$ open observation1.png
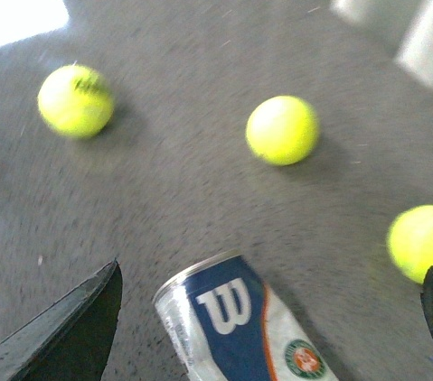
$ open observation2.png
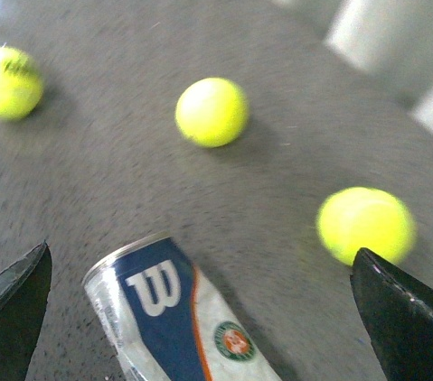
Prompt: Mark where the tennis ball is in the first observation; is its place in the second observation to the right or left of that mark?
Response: Left.

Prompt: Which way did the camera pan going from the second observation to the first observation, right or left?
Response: Left.

